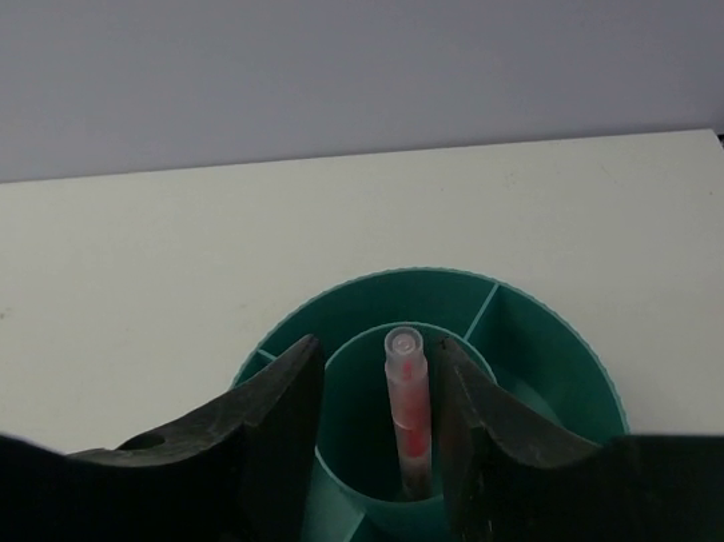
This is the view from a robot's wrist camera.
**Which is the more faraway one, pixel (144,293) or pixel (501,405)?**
pixel (144,293)

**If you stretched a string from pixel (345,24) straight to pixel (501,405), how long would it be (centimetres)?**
31.9cm

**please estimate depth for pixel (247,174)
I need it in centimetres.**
44.0cm

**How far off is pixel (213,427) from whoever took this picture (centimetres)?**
8.4cm

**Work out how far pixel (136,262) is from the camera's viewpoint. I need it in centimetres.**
39.7cm

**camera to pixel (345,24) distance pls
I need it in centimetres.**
34.9cm

